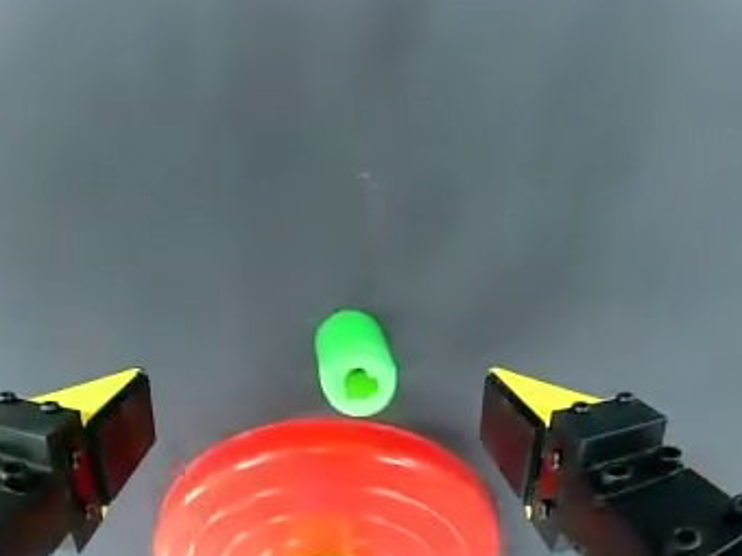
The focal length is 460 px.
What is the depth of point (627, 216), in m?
0.19
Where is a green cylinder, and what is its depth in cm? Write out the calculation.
Location: (356, 371)
Edge pixels: (320, 367), (391, 358)
Span in the image = √((391 − 320)² + (367 − 358)²) = 72 px
True span ≈ 2.2 cm
Distance = focal length × true span / span in the image = 460 × 2.2 / 72 = 14.1 cm
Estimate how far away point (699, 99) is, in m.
0.20
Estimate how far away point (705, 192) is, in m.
0.19
